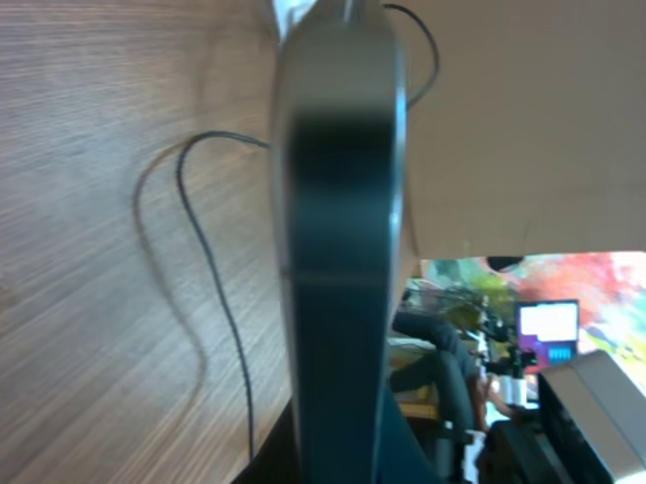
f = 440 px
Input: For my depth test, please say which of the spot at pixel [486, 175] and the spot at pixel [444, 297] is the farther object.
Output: The spot at pixel [444, 297].
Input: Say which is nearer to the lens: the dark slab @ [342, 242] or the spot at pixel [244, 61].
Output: The dark slab @ [342, 242].
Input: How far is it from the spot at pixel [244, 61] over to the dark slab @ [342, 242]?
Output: 39.3cm.
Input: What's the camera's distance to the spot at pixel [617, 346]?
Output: 221.3cm.
